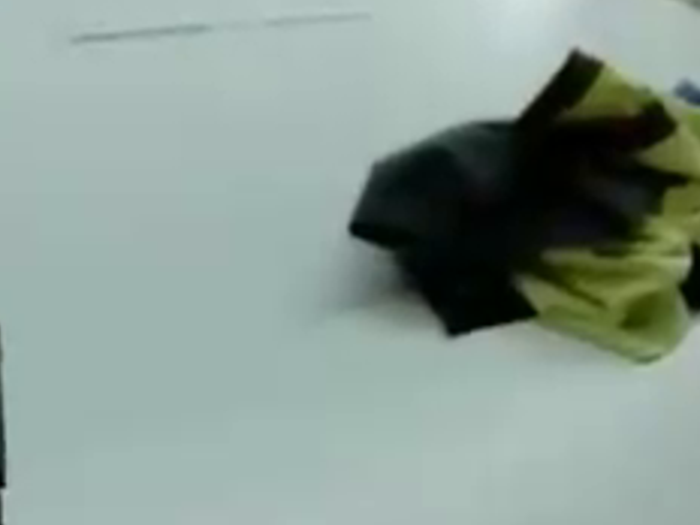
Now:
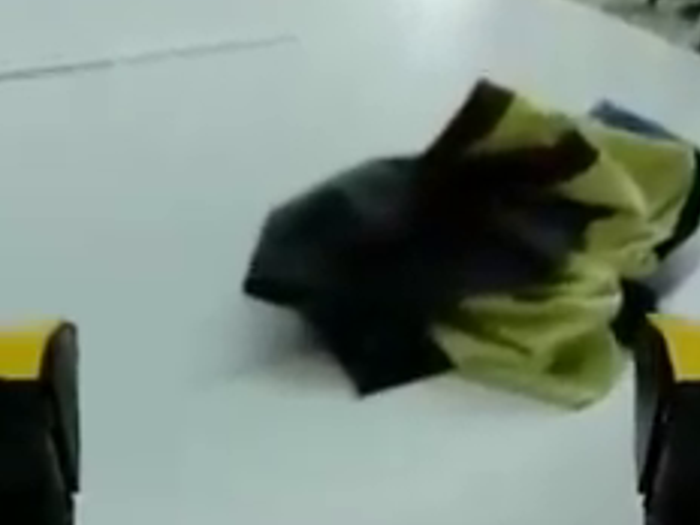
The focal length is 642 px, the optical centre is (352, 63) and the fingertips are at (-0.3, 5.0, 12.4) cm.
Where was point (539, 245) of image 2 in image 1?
[619, 205]
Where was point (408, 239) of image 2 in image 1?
[505, 200]
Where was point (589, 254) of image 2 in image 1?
[664, 218]
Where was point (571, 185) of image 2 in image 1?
[650, 152]
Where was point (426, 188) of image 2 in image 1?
[520, 150]
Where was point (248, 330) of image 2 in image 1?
[348, 271]
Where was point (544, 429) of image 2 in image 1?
[614, 380]
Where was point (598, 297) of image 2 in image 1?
[670, 257]
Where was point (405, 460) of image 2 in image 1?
[487, 402]
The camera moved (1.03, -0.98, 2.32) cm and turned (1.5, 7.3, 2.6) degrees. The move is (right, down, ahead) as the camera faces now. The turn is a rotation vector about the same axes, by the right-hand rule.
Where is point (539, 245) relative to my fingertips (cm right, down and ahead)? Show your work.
Same point in image 1: (619, 205)
Lens distortion: large, but it has little effect on this depth
With the camera's turn undone = (619, 205) rotated by (-1.5, -7.3, -2.6) degrees = (535, 206)
Shift in y = 206 - 245 = -39 px
Pixels from centre = 206 - 63 = 143 px
Depth = (focal length * move down - pixels from centre * move ahead) / shift = (642 * (-0.98) - 143 * 2.32) / (-39) = (-629.16 - 331.76) / (-39) = -960.92 / (-39) = 24.6 cm
Right of the camera: about 7.6 cm
Down from the camera: about 7.4 cm
Offset = (right, down, depth) - fingertips = (7.6, 7.4, 24.6) - (-0.3, 5.0, 12.4) = (7.9, 2.4, 12.2) cm
If I closed now, would that point be between the fingertips? no
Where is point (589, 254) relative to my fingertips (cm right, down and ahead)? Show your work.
Same point in image 1: (664, 218)
Lens distortion: large, but it has little effect on this depth
With the camera's turn undone = (664, 218) rotated by (-1.5, -7.3, -2.6) degrees = (576, 215)
Shift in y = 215 - 254 = -39 px
Pixels from centre = 215 - 63 = 152 px
Depth = (focal length * move down - pixels from centre * move ahead) / shift = (642 * (-0.98) - 152 * 2.32) / (-39) = (-629.16 - 352.64) / (-39) = -981.8 / (-39) = 25.2 cm
Right of the camera: about 10.1 cm
Down from the camera: about 8.1 cm
Offset = (right, down, depth) - fingertips = (10.1, 8.1, 25.2) - (-0.3, 5.0, 12.4) = (10.4, 3.1, 12.8) cm
If I closed now, would that point be between the fingertips? no
